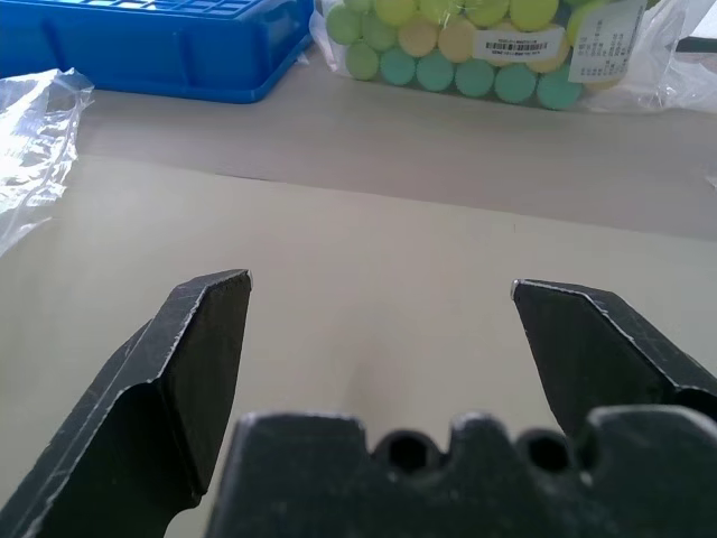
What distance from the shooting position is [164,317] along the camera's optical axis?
0.226 feet

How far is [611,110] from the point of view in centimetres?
36.0

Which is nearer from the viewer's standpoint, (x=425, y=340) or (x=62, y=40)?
(x=425, y=340)

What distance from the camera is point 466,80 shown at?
0.363 m

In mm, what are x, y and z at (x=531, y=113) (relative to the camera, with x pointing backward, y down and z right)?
(-365, -127, 149)

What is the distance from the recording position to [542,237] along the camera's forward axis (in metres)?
0.235

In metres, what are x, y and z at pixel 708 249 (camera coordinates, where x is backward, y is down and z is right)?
(-0.232, -0.009, 0.190)

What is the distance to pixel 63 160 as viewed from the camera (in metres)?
0.280

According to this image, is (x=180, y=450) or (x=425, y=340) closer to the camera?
(x=180, y=450)

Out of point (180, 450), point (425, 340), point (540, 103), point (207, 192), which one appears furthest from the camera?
point (540, 103)

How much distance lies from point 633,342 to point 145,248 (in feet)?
0.703

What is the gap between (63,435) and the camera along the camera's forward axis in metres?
0.055

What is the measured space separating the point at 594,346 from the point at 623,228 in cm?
20.7

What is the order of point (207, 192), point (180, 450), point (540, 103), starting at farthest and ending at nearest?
1. point (540, 103)
2. point (207, 192)
3. point (180, 450)

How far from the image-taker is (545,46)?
0.329 metres

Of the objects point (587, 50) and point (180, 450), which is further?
point (587, 50)

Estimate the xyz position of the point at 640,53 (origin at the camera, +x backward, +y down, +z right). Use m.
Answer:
(-0.328, -0.161, 0.217)

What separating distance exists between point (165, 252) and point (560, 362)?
0.625ft

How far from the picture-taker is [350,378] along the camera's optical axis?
16.1cm

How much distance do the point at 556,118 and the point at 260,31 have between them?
255 millimetres

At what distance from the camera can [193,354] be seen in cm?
6.7
